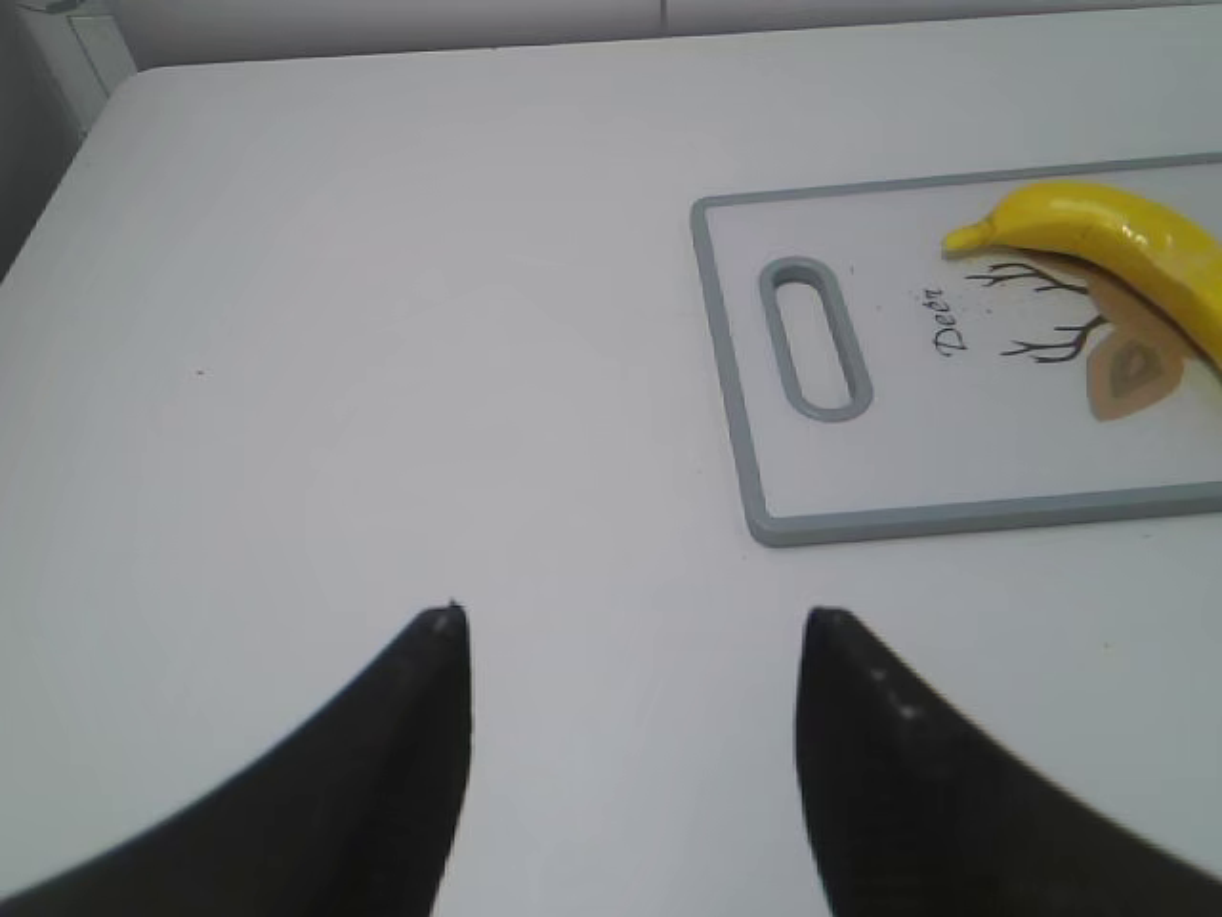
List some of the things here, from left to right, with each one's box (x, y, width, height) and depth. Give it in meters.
- white cutting board: [693, 155, 529, 389]; 0.430 m
- yellow banana: [943, 181, 279, 186]; 0.440 m

